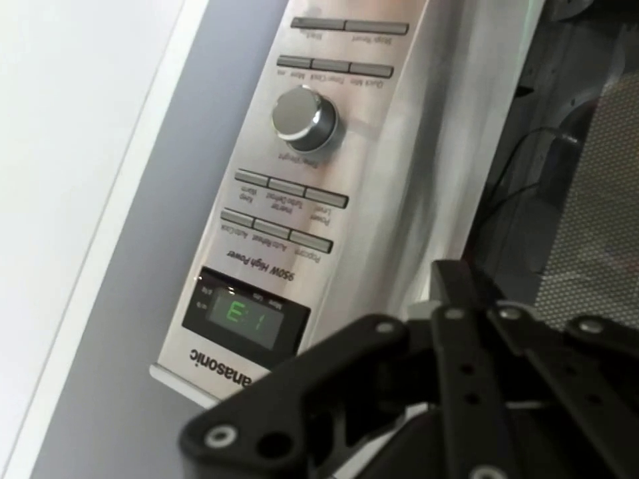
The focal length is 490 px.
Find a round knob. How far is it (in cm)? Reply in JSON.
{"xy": [303, 110], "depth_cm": 22.1}
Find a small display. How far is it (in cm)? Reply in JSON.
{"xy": [241, 315], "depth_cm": 23.2}
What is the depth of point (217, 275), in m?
0.24
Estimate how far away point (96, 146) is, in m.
0.29
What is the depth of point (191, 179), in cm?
29.3
